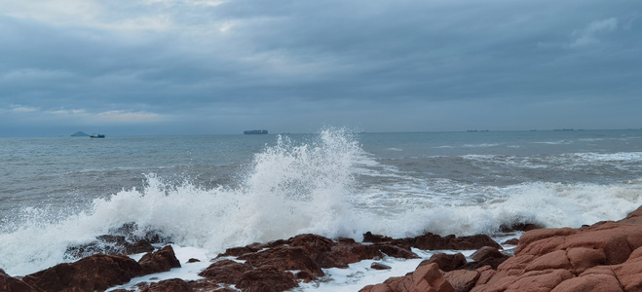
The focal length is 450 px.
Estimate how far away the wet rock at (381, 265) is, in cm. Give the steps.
Endpoints: (370, 265), (391, 268)
Real span ≈ 35.1 cm
Span in the image = √((391 − 370)² + (268 − 265)²) = 21 px
Distance from the camera = focal length × real span ÷ span in the image = 450 × 35.1 ÷ 21 = 752.1 cm
